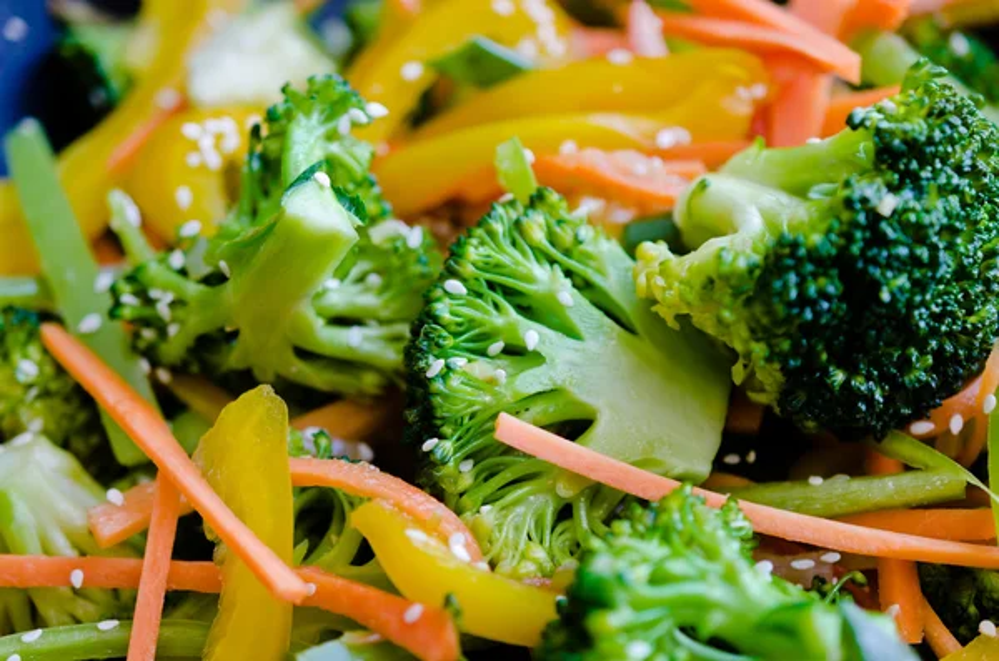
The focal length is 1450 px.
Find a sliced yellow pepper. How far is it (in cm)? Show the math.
Location: (548, 134)
Edges: (378, 177), (751, 100)
Apparent span = √((751 - 378)² + (177 - 100)²) = 381 px
Actual span ≈ 5.9 cm
Depth = focal length · actual span / apparent span = 1450 · 5.9 / 381 = 22.5 cm
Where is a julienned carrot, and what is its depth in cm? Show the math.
Location: (303, 473)
Edges: (90, 510), (450, 510)
Apparent span = 450 - 90 = 360 px
Actual span ≈ 4.7 cm
Depth = focal length · actual span / apparent span = 1450 · 4.7 / 360 = 18.9 cm
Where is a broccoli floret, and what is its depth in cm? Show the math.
Location: (550, 375)
Edges: (533, 195), (566, 558)
Apparent span = √((566 - 533)² + (558 - 195)²) = 364 px
Actual span ≈ 4.9 cm
Depth = focal length · actual span / apparent span = 1450 · 4.9 / 364 = 19.5 cm
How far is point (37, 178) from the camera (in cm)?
23.6
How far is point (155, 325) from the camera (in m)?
0.21
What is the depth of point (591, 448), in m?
0.19
